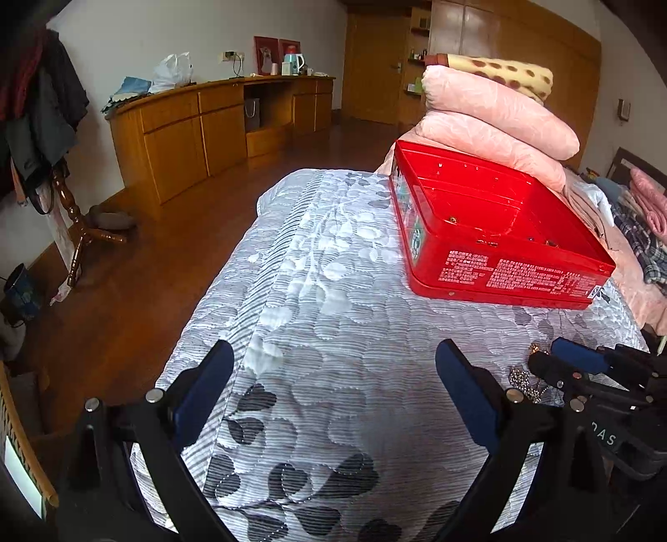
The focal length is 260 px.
Q1. Range to the spot at 269,142? Round it. Say it as you would aloud.
A1. one hundred seventy centimetres

Q2. Who is nearer to the camera, the spot at 237,150 or the spot at 373,133?
A2. the spot at 237,150

Q3. what is distance of the spot at 232,102 to the camera
Round it. Say it as you would aloud.
A3. one hundred twenty-seven centimetres

Q4. Tell me which of the spot at 299,381 and the spot at 413,90 sits nearer to the lens.
A4. the spot at 299,381

Q5. In this picture, how far from the camera is the spot at 416,363? Round it. Say it as you would aloud.
A5. fifteen centimetres

Q6. Length of the straight line joining the spot at 269,142 and the spot at 413,90? Round it. Say it as you would aloud.
A6. two hundred fifty-three centimetres

